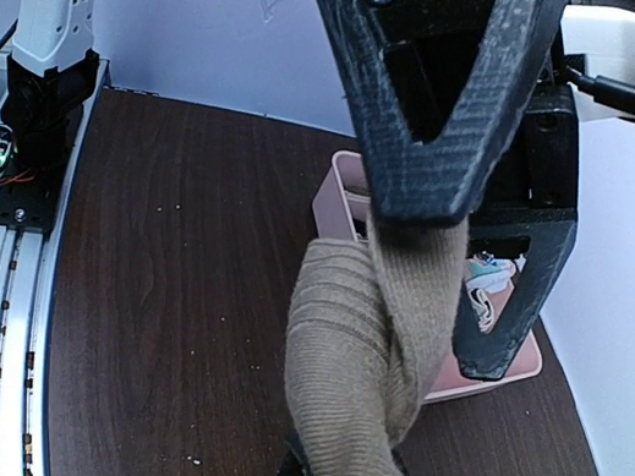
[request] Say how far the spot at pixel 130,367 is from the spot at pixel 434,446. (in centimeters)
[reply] 32.6 cm
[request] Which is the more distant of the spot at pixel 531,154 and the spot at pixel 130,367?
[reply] the spot at pixel 130,367
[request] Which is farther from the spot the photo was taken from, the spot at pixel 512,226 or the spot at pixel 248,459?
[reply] the spot at pixel 248,459
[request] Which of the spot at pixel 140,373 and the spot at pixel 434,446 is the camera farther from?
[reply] the spot at pixel 434,446
